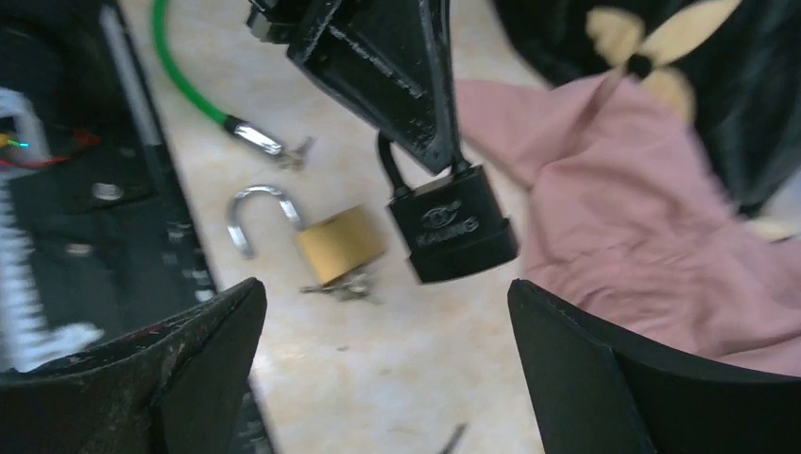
1. Determine whether the gripper is lined up with the black padlock to a tolerance of 0.6 inches. Answer in JSON.
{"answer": false}
2. What's the depth of the black padlock in this frame? [inches] A rough figure will do. Answer in JSON.
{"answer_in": 8}
